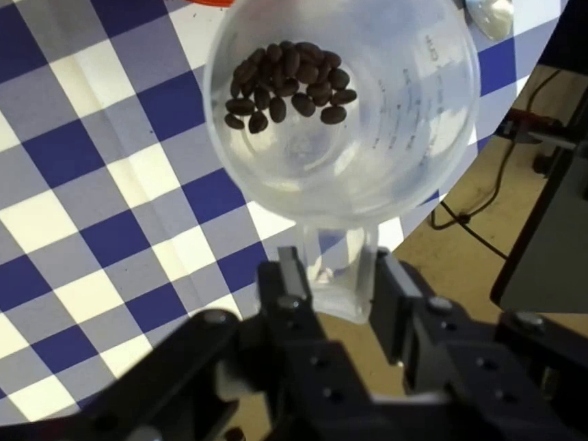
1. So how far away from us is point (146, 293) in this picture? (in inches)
16.6in
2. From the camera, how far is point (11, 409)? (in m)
0.425m
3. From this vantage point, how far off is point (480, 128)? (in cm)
47.6cm
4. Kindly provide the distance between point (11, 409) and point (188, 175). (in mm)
270mm
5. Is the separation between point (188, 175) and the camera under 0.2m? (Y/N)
N
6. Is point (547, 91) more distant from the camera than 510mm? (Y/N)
Y
